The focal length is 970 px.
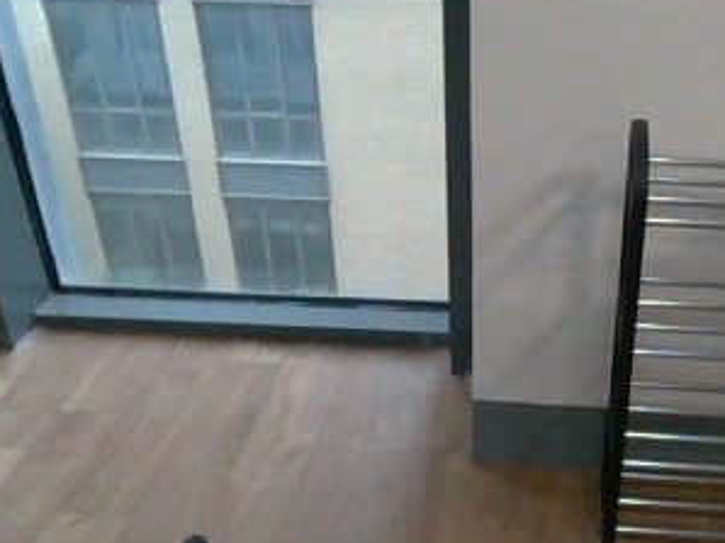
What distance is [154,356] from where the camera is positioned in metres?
1.76

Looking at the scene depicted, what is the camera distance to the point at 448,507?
130.3 centimetres

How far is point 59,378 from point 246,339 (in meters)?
0.31

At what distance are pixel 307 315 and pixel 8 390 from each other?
507 mm

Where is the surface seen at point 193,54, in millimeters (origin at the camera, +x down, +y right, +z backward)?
(-333, -255, -1614)

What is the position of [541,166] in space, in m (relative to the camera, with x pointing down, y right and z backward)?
(-0.118, 0.203, -1.099)

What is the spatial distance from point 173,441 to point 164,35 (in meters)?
0.63

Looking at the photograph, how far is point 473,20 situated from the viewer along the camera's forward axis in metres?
1.06

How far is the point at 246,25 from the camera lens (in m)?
1.57

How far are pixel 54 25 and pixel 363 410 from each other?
2.536 ft

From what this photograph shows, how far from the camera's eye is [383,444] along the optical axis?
145.4 cm

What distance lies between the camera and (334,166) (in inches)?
64.58

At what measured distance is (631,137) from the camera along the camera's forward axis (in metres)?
0.95

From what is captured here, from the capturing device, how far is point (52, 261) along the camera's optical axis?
1867 mm

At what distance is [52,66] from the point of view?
169.3cm

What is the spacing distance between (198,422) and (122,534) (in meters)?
0.25

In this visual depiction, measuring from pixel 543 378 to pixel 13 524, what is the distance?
766 mm

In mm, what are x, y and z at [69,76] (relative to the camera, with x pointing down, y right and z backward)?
(-307, -462, -1694)
